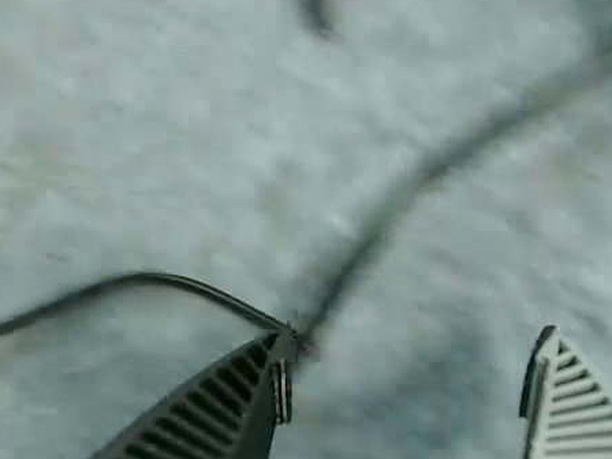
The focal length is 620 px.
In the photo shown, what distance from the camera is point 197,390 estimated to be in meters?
0.103

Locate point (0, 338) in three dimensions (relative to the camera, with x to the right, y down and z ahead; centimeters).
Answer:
(-9.1, 3.2, 18.5)

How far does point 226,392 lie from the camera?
0.104 metres

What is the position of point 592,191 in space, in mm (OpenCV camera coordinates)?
(64, -8, 137)

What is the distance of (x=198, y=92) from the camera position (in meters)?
0.178

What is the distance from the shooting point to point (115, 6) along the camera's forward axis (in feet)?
0.640

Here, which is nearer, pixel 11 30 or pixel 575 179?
pixel 575 179

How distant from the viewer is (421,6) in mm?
160

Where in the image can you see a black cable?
(145, 279)

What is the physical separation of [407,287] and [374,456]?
0.040 metres

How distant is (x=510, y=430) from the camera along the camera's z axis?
0.132m

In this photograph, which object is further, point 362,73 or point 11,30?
point 11,30

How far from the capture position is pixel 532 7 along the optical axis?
0.493 feet

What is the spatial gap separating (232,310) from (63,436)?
0.198 ft

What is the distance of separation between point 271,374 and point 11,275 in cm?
11.1

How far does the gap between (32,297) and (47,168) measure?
0.129 feet

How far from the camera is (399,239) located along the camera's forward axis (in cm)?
15.0

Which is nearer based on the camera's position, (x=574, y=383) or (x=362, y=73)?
(x=574, y=383)
